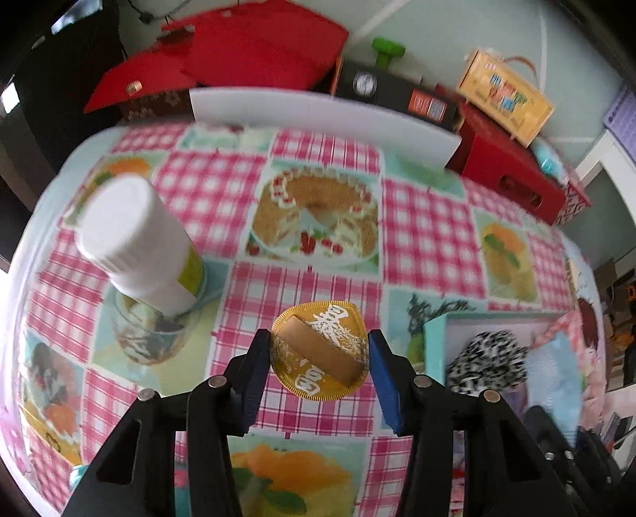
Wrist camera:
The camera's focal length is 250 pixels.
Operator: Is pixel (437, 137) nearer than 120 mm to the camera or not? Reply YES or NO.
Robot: NO
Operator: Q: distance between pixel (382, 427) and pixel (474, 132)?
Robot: roughly 434 mm
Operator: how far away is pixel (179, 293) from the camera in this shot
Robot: Looks like 137 mm.
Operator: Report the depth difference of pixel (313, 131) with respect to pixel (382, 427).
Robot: About 148 mm further away.
